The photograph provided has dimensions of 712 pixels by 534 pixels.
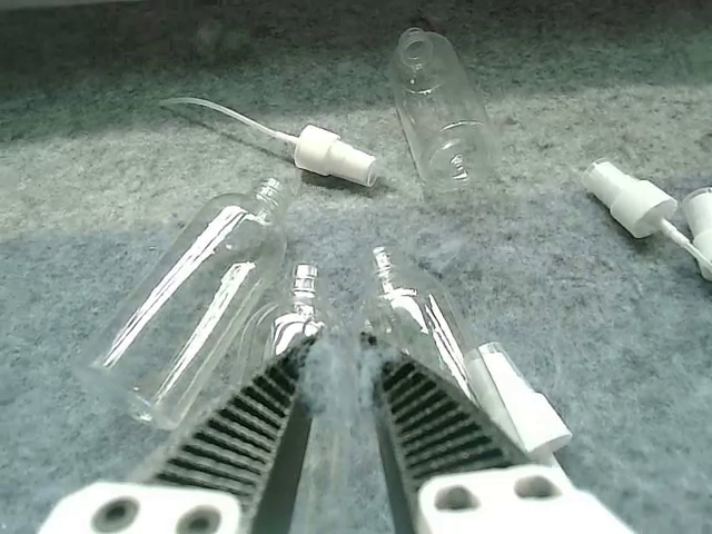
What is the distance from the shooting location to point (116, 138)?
0.961 feet

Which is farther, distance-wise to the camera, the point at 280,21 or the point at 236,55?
the point at 280,21

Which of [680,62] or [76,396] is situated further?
[680,62]

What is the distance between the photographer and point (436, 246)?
242 mm

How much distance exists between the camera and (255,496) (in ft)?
0.264

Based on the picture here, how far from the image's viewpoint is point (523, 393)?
0.180 meters

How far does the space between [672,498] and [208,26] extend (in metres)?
0.345

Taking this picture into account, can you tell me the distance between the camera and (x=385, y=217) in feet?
0.832

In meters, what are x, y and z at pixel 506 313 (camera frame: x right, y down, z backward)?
(0.066, 0.021, -0.219)

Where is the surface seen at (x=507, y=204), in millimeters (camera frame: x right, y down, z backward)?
(78, -32, -258)

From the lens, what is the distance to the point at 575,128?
294 mm

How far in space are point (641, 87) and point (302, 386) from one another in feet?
1.021

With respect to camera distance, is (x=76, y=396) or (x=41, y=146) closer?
(x=76, y=396)

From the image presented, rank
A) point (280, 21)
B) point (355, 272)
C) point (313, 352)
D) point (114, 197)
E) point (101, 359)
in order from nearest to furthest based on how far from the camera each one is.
1. point (313, 352)
2. point (101, 359)
3. point (355, 272)
4. point (114, 197)
5. point (280, 21)

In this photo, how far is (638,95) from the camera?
1.025 feet

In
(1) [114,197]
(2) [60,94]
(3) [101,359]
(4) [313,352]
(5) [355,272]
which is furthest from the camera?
(2) [60,94]

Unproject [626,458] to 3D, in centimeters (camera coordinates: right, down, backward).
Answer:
(9.8, 7.0, -18.3)

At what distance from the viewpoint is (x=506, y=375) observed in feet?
0.606

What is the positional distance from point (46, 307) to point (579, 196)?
262 millimetres

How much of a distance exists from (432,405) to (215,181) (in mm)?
205

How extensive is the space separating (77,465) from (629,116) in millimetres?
331

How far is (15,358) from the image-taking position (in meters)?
0.210

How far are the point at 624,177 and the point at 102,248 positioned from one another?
25.6 cm
